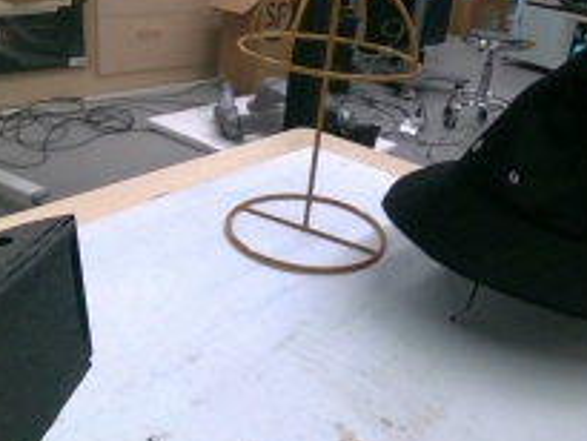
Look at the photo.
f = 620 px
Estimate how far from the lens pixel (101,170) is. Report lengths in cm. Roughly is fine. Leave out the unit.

224

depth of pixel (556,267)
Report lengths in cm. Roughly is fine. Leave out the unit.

45

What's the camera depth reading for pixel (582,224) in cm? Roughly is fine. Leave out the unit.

47

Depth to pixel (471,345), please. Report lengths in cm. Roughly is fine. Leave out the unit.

49

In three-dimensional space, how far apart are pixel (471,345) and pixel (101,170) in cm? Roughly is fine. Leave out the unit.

196

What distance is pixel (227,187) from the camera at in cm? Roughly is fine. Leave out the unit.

71

